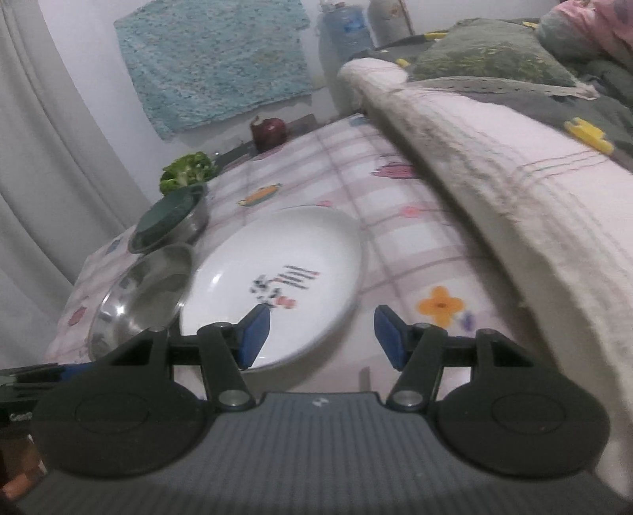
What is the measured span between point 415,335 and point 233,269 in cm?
25.0

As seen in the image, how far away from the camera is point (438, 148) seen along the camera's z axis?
0.306 meters

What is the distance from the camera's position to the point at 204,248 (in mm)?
399

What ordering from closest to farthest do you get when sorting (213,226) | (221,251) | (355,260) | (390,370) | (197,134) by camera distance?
(390,370) → (355,260) → (221,251) → (213,226) → (197,134)

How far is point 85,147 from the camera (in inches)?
53.07

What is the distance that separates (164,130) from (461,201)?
2.319m

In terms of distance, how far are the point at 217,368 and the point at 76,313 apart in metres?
0.608

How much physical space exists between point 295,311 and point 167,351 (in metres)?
0.173

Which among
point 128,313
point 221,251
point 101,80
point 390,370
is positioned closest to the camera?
point 390,370

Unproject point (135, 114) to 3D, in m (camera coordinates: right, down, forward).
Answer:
(-1.361, -0.924, 1.715)

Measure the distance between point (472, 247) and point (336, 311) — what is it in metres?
0.138

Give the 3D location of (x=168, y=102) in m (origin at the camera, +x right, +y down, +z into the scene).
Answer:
(-1.115, -1.009, 1.784)

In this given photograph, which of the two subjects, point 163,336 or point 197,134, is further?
point 197,134

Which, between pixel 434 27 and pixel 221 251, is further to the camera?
pixel 434 27

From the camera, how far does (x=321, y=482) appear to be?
35 millimetres

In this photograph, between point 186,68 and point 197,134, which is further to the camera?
point 197,134

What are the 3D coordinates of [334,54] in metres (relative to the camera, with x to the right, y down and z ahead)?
(0.089, -1.269, 1.738)

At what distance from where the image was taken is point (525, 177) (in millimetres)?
184

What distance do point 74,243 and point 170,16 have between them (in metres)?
1.630

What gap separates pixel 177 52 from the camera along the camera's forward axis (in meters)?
1.604

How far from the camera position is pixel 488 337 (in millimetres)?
79

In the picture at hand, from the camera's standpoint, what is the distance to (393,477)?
3.5 cm

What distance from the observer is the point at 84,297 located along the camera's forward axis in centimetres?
47.3
